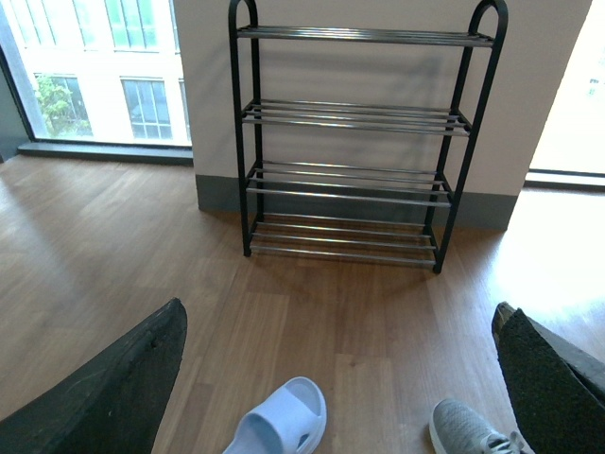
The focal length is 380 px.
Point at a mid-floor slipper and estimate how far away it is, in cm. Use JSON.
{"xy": [286, 425], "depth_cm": 51.4}
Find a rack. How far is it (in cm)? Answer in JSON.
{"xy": [316, 234], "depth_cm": 106.8}
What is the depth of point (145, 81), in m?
1.542
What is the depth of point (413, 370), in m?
0.695
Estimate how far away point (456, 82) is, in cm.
91.7
